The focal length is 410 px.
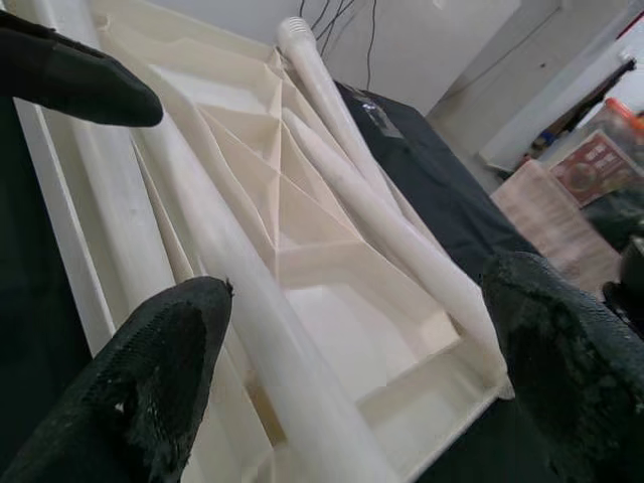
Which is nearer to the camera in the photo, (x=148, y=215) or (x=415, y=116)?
(x=148, y=215)

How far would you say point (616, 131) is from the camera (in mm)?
1181

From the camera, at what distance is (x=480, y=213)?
70.8 centimetres

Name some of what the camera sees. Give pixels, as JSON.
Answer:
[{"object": "leg", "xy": [253, 333]}]

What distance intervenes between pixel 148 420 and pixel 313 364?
13.7 cm

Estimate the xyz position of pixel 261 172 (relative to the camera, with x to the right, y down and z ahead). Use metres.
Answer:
(-0.052, -0.058, 0.357)

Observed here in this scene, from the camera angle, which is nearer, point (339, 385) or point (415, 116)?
point (339, 385)

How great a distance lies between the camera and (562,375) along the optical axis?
0.070m

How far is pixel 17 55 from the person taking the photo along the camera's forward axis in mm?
153

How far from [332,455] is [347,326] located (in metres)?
0.152

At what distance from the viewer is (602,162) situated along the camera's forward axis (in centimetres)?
118.8

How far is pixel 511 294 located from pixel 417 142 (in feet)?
2.314

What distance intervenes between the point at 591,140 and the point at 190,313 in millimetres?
1439

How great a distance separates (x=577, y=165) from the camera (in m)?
1.237

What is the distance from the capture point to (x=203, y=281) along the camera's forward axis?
9.6 centimetres

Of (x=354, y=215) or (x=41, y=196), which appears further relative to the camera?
(x=354, y=215)

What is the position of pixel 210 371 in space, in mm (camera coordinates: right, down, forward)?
(-25, 30, 92)

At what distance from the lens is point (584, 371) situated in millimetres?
65
